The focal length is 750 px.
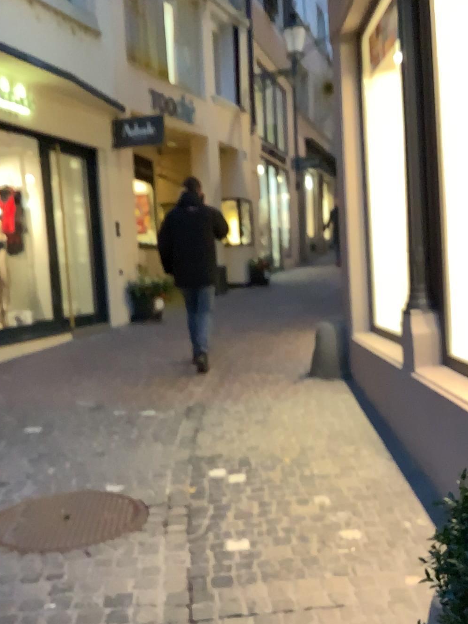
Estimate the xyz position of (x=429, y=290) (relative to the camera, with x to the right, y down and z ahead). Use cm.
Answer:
(98, -11, 378)

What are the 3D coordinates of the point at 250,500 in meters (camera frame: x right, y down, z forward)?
(0.08, 0.90, 3.54)

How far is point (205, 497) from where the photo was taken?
3637mm

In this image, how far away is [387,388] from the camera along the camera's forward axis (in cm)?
445

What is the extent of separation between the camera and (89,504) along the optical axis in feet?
11.7

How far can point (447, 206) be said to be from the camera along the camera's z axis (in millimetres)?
3743

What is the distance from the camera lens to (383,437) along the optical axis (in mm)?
4302

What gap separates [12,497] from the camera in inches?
145

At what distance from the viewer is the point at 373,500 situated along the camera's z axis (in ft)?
11.2

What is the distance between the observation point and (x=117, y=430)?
480 cm

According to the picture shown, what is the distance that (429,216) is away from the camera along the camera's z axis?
3750 millimetres

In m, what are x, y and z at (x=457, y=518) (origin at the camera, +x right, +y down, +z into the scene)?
(0.33, 0.30, 1.09)
